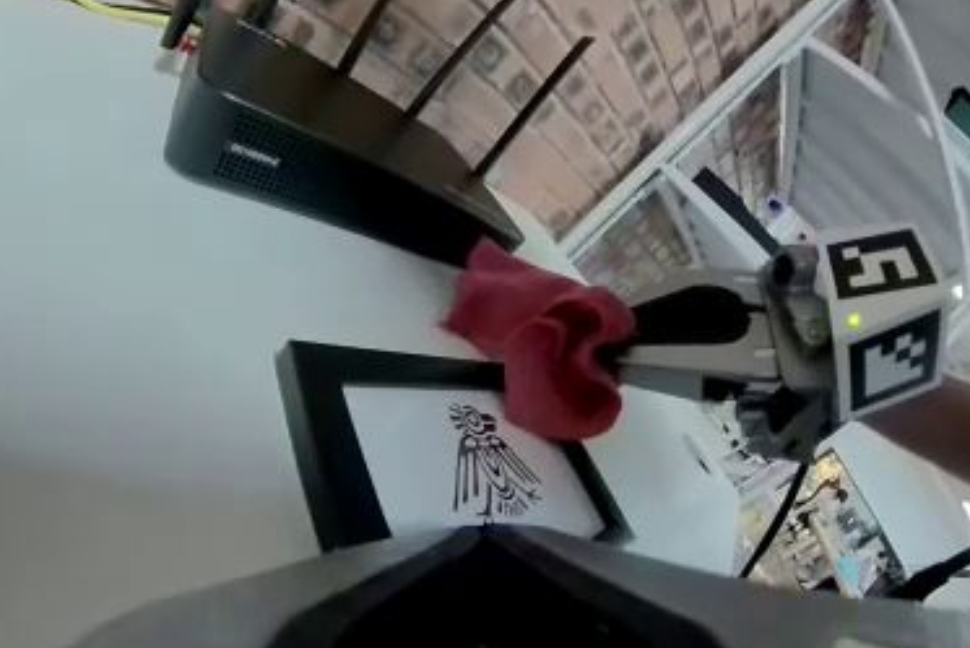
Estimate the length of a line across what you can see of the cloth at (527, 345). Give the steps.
True size ~ 10.7 cm
Edge pixels: (447, 312), (618, 382)
Apparent size = sqrt((618 - 447)**2 + (382 - 312)**2) = 185 px
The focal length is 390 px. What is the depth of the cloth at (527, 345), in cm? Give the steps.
Depth = focal length * true size / apparent size = 390 * 10.7 / 185 = 22.6 cm
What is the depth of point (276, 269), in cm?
15.8
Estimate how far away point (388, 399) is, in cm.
14.3
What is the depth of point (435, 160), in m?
0.292
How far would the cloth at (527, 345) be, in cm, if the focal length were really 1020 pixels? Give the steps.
Depth = focal length * true size / apparent size = 1020 * 10.7 / 185 = 59.0 cm
